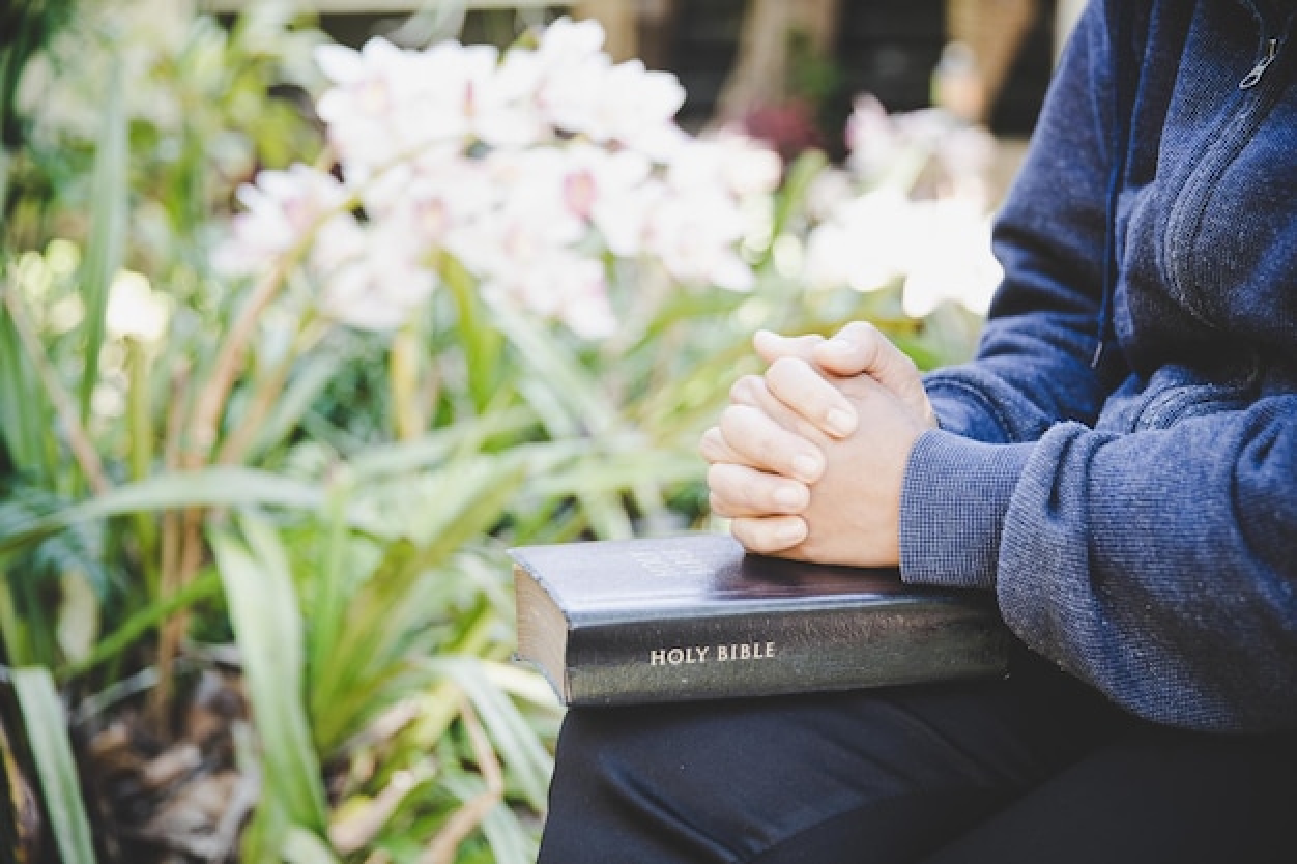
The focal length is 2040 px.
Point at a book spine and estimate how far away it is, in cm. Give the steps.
Location: (784, 651)
Edge pixels: (568, 668), (1007, 639)
Size in pixels = √((1007 - 568)² + (668 - 639)²) = 440 px
True size ≈ 18.5 cm
Distance = focal length · true size / size in pixels = 2040 · 18.5 / 440 = 85.8 cm
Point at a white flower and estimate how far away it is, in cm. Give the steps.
Location: (278, 216)
Edge pixels: (216, 268), (330, 175)
Size in pixels = √((330 - 216)² + (268 - 175)²) = 147 px
True size ≈ 10.0 cm
Distance = focal length · true size / size in pixels = 2040 · 10.0 / 147 = 138.8 cm
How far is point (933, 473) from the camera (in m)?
0.90
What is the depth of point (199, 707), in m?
1.44
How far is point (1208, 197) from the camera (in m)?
0.89
